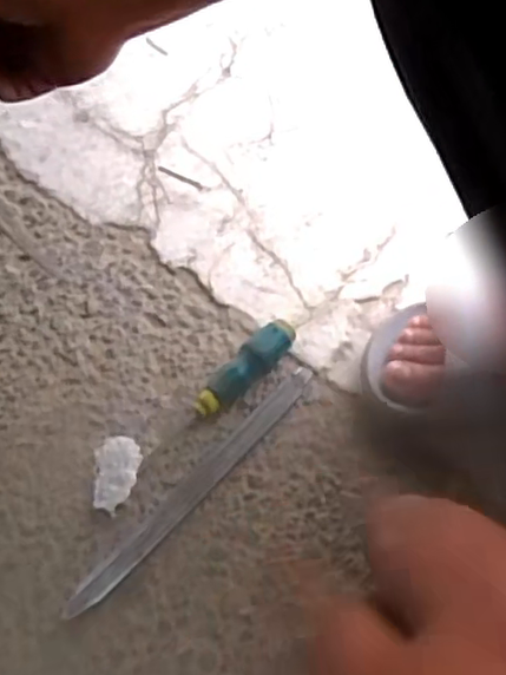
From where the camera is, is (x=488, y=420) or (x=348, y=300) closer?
(x=488, y=420)

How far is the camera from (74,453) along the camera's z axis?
1.787 feet

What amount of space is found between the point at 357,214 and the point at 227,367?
206 mm

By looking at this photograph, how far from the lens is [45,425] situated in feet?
1.819

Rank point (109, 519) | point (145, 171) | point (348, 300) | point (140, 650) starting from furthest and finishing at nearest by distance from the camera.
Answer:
point (145, 171)
point (348, 300)
point (109, 519)
point (140, 650)

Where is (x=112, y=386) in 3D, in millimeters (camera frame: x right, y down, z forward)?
(-116, 44, 576)

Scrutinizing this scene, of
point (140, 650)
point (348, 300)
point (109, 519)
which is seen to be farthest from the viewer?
point (348, 300)

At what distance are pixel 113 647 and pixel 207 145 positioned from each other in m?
0.465

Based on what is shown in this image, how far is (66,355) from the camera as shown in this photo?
0.588 metres

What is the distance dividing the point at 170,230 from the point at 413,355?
0.250 m

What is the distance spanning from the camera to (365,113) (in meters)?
0.717

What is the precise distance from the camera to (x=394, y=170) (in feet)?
2.259

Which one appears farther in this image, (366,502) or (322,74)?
(322,74)

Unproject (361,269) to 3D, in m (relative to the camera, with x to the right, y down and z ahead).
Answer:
(0.097, -0.055, 0.638)

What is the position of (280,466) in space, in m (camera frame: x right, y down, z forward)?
(0.022, 0.106, 0.549)

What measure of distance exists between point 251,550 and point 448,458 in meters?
0.174

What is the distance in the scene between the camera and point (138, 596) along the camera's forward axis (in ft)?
1.613

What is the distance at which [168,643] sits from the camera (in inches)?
18.67

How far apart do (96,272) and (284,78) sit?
0.278m

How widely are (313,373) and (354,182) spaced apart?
0.206 m

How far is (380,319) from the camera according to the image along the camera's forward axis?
61.4 cm

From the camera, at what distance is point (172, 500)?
1.728 feet

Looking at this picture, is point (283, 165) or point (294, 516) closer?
point (294, 516)
